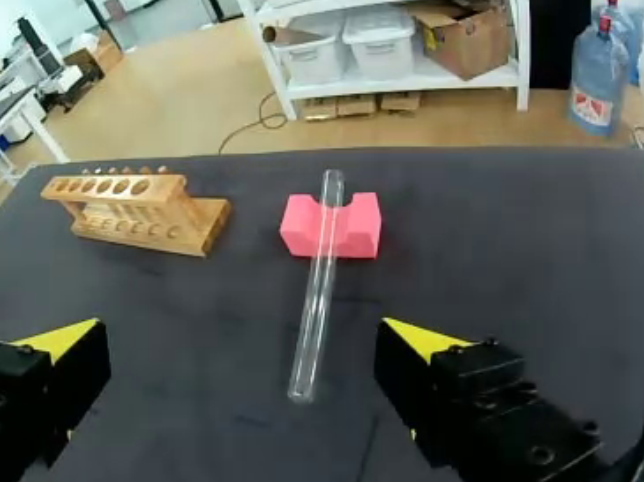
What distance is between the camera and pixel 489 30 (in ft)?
4.029

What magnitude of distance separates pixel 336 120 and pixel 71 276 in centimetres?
149.6

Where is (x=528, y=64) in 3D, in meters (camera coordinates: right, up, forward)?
(0.896, 0.676, 1.253)

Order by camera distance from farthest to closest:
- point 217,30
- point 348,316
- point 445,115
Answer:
point 217,30 > point 445,115 > point 348,316

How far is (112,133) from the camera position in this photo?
2.298 metres

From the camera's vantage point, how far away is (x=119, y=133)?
2266mm

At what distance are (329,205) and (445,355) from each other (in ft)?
0.849

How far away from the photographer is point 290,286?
0.327 meters

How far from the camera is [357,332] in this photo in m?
0.287

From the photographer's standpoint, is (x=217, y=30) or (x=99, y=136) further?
(x=217, y=30)

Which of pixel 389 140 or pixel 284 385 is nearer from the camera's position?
pixel 284 385

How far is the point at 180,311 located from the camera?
33.4cm

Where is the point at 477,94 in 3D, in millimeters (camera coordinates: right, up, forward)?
(755, 648, 1550)

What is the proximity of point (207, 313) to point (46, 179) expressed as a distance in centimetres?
51.7

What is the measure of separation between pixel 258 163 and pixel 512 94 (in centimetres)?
154.7

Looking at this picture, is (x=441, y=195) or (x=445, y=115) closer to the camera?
(x=441, y=195)

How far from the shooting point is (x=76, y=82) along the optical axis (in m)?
2.962

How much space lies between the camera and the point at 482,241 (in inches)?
12.02

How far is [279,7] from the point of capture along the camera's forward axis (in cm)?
128.9

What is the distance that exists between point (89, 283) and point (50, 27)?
526.0cm

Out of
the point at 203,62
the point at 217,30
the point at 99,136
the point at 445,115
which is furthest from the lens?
the point at 217,30

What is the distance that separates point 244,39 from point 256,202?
279.8 centimetres

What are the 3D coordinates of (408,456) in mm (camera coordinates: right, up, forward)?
(65, -148, 221)
